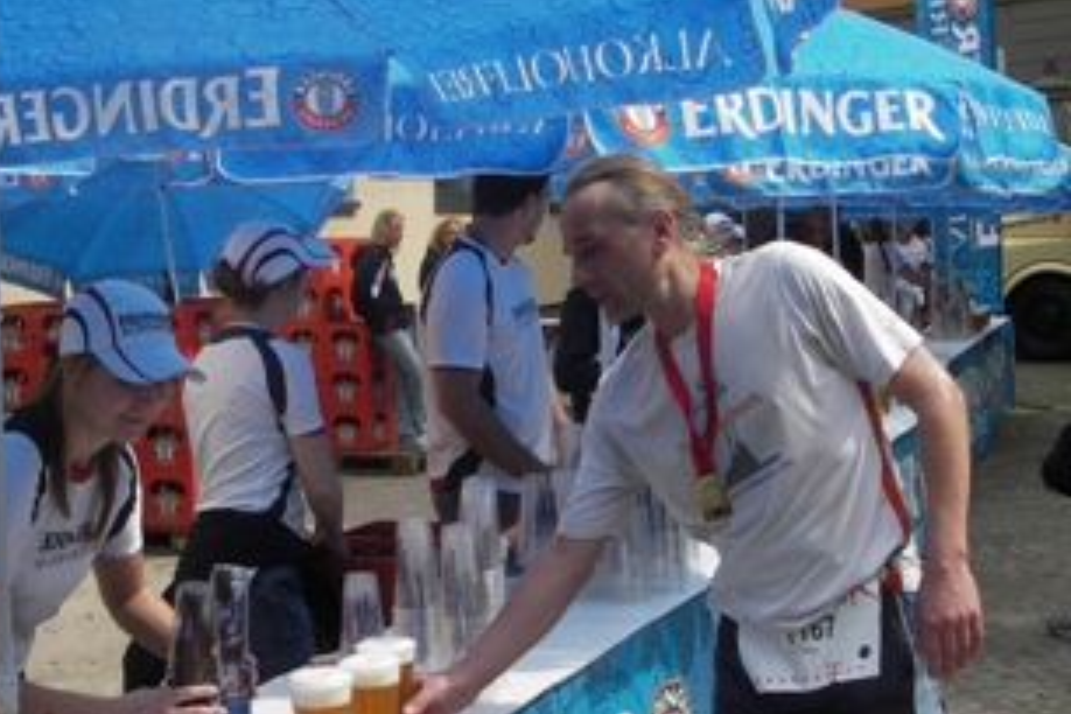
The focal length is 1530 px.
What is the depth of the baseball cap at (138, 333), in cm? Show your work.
Edge pixels: (61, 321), (201, 375)
True size ≈ 25.7 cm
Apparent size = √((201 - 61)² + (375 - 321)²) = 150 px
Depth = focal length · true size / apparent size = 1530 · 25.7 / 150 = 262.1 cm
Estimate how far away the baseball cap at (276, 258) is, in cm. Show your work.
Edge pixels: (220, 260), (334, 255)
True size ≈ 26.1 cm
Apparent size = √((334 - 220)² + (260 - 255)²) = 114 px
Depth = focal length · true size / apparent size = 1530 · 26.1 / 114 = 350.3 cm
